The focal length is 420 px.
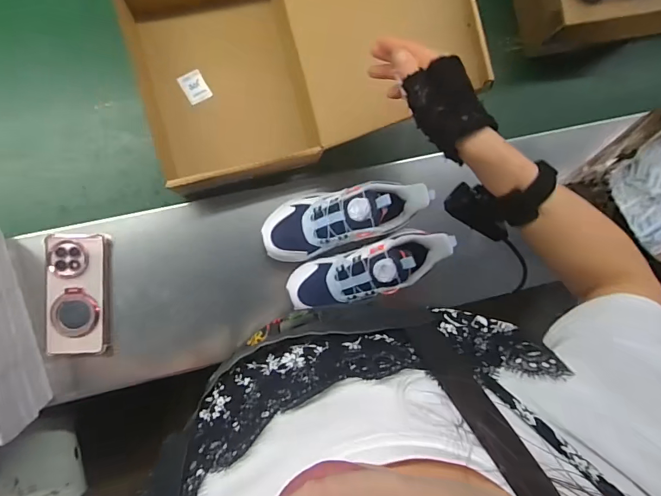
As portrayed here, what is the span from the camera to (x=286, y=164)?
56.4 centimetres

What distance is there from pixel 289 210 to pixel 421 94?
265 mm

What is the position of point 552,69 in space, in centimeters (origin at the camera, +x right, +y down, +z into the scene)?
(47.2, -38.0, 90.0)

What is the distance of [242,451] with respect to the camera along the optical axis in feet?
0.86

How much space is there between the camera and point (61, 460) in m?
0.66

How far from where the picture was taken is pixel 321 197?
58.2 cm

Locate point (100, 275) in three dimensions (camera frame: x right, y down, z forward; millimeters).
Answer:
(-315, 38, 578)

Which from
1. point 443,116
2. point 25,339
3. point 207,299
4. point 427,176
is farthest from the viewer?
point 427,176

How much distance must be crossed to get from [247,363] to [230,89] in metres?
0.50

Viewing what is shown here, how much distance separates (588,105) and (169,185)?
81.1cm

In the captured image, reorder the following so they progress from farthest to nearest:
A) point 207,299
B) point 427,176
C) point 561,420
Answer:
point 427,176 → point 207,299 → point 561,420

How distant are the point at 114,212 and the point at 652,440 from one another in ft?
2.10

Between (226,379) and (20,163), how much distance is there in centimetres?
51.0

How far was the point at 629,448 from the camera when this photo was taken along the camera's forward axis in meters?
0.22

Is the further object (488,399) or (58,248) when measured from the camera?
(58,248)

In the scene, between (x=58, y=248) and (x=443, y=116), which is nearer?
(x=443, y=116)

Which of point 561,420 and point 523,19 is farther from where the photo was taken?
point 523,19

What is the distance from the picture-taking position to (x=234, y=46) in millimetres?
662

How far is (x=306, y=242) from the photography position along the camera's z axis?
569 millimetres

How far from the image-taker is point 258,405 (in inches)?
11.65

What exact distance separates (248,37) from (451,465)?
2.143 ft

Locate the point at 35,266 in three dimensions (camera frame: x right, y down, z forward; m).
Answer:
(-0.427, 0.026, 0.613)

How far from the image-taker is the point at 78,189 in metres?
0.61
